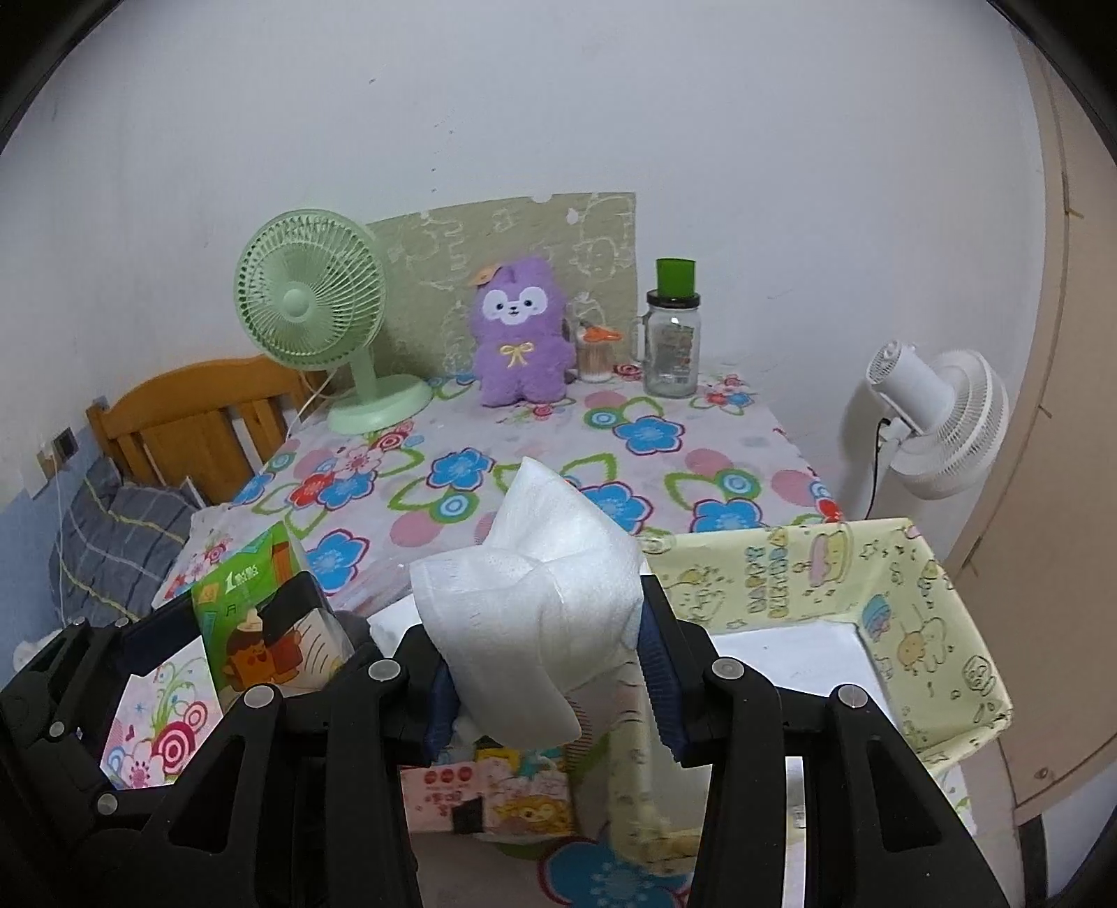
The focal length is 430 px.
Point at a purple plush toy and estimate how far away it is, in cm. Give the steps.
Location: (519, 334)
Edges: (473, 334), (561, 328)
Span in pixels = √((561 - 473)² + (334 - 328)²) = 88 px
True span ≈ 12.3 cm
Distance = focal length · true span / span in pixels = 430 · 12.3 / 88 = 60.1 cm
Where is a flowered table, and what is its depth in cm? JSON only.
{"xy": [628, 432], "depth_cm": 50.4}
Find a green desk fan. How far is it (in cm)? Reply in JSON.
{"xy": [313, 314], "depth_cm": 42.6}
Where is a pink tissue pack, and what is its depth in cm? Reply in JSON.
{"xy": [489, 795], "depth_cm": 17.5}
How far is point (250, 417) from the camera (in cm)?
72.6
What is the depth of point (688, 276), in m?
0.482
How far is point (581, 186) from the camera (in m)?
0.531
